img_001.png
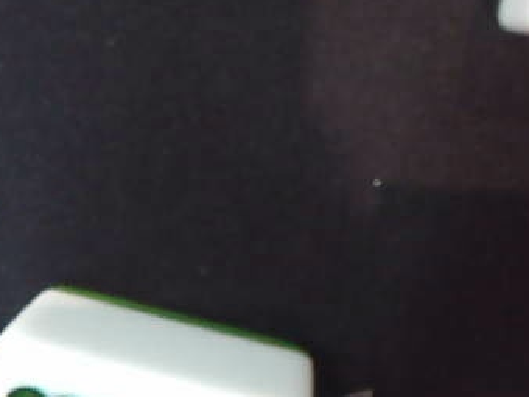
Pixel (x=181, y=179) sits 10.8 cm from the camera.
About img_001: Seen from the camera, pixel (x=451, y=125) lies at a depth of 10.2 cm.
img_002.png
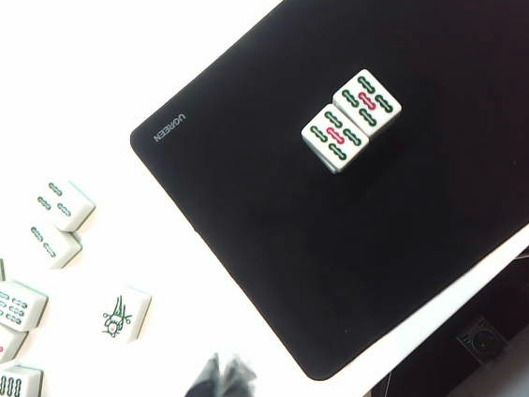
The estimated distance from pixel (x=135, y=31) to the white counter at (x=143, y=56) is 2.7 cm.
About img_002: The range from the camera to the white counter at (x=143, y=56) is 41.6 cm.
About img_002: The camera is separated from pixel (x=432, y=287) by 34.8 cm.
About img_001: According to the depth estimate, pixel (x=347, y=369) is 11.4 cm from the camera.
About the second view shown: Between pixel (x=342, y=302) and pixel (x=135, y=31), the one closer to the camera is pixel (x=342, y=302).
